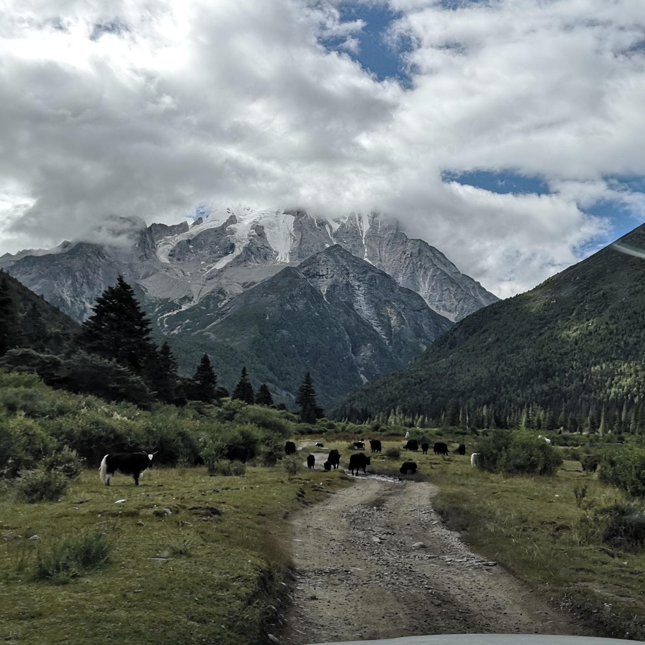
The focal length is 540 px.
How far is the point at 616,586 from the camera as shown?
10858 millimetres

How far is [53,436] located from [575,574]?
20.2 meters

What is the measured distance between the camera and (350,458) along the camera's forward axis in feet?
128

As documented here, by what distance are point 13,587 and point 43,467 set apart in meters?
9.88

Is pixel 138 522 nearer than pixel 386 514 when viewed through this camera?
Yes

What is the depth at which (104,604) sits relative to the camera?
8.01 metres

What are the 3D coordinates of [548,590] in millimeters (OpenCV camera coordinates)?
(4452, 5258, 10911)

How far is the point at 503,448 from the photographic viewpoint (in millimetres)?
37608

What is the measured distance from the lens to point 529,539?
49.4 ft

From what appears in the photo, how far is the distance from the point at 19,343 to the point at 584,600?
5498 centimetres

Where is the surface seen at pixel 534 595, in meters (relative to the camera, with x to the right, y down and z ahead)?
(4.14, 5.32, 10.83)

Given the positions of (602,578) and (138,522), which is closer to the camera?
(602,578)

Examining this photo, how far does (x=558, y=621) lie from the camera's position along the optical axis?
9476 millimetres

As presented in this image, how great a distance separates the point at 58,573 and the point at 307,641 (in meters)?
4.12

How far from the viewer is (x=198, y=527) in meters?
13.6

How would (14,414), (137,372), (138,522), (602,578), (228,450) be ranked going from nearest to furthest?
(602,578) → (138,522) → (14,414) → (228,450) → (137,372)

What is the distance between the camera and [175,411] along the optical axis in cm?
4496

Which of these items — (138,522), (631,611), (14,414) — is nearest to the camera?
(631,611)

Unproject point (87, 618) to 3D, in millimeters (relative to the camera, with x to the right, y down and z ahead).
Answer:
(-3133, 3939, 7502)

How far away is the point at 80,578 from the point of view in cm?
908

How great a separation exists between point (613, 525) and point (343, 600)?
8.85 meters

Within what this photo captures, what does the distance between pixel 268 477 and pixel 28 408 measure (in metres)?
11.7

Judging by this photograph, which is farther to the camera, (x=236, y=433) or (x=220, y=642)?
(x=236, y=433)
